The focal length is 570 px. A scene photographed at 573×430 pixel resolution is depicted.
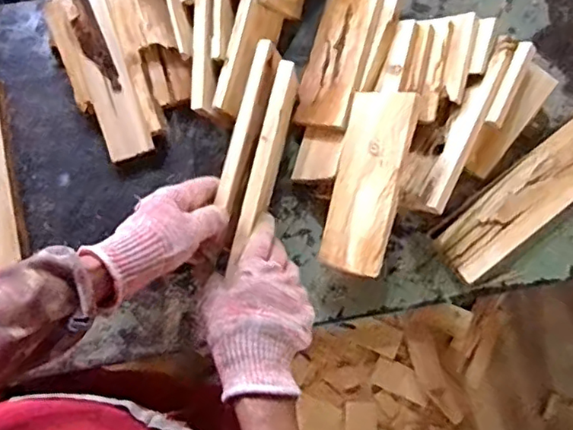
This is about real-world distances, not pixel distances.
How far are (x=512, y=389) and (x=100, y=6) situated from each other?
48.63 inches

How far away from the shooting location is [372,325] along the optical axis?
4.473ft

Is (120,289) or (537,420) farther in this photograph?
(537,420)

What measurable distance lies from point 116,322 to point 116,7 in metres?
0.345

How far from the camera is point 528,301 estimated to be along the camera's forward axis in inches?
55.74

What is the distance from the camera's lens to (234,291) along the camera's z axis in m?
0.531

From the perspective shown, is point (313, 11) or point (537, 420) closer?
point (313, 11)

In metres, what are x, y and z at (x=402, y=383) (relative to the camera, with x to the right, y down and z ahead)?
(0.261, 0.382, 1.382)

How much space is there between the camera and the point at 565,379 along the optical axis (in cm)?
142.4

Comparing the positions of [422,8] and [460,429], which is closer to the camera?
[422,8]

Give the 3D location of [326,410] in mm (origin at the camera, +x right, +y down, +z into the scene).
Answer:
(84, 435, 1336)

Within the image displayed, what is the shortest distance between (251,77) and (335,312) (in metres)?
0.263

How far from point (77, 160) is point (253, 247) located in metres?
0.226

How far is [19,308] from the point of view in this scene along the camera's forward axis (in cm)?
41.0

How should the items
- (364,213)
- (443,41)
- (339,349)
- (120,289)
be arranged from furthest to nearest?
(339,349), (443,41), (364,213), (120,289)

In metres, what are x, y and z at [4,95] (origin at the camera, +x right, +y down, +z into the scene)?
(-0.314, -0.133, 0.605)

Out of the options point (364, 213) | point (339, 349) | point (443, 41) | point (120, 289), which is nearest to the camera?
point (120, 289)

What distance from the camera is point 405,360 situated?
1.384 meters

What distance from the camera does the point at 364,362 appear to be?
1366 millimetres

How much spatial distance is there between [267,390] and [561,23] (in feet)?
1.836

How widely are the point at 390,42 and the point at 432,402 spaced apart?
0.993m

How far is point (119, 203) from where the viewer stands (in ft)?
2.014

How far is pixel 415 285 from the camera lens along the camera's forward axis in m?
0.641
